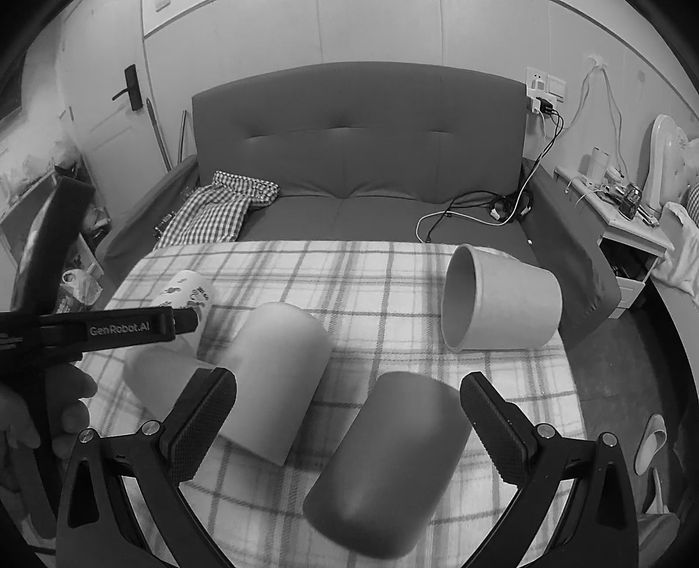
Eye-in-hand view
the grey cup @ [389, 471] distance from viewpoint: 108 millimetres
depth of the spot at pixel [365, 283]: 285 millimetres
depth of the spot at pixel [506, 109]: 552 millimetres
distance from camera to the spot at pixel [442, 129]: 646 millimetres
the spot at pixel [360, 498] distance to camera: 100 millimetres
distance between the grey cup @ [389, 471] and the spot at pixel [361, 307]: 172 millimetres
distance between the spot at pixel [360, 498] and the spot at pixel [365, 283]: 213 millimetres
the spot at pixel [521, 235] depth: 670 millimetres
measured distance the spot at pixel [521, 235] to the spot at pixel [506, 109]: 389 millimetres
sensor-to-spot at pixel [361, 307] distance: 264 millimetres
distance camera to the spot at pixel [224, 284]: 296 millimetres
